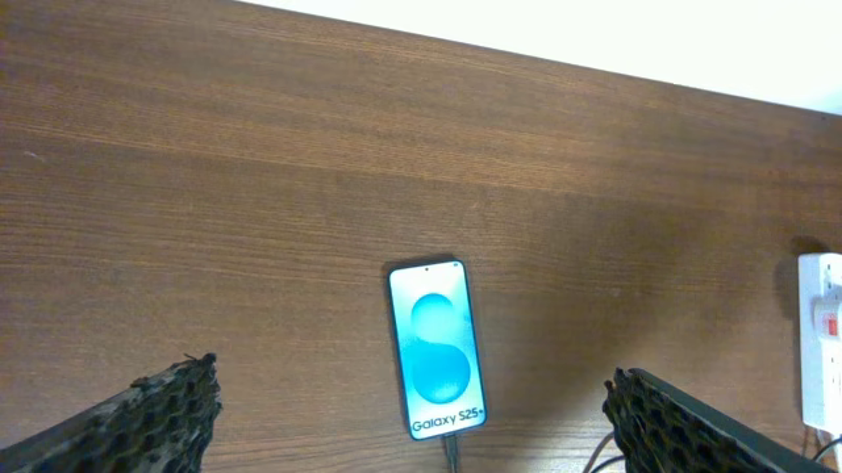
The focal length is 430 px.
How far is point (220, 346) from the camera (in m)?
0.360
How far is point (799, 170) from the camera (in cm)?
54.6
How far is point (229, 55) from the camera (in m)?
0.386
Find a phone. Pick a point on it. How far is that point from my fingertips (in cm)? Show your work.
Where the fingertips would meet: at (417, 388), depth ≈ 9.5 cm
Phone: at (428, 287), depth ≈ 39.8 cm
Forward = object depth - fingertip depth = 39.8 - 9.5 = 30.3 cm
Right of the fingertips ≈ 0.7 cm
Down from the fingertips ≈ 1.2 cm
Distance = √(forward² + right² + down²) = √(30.3² + 0.7² + 1.2²) = 30.3 cm
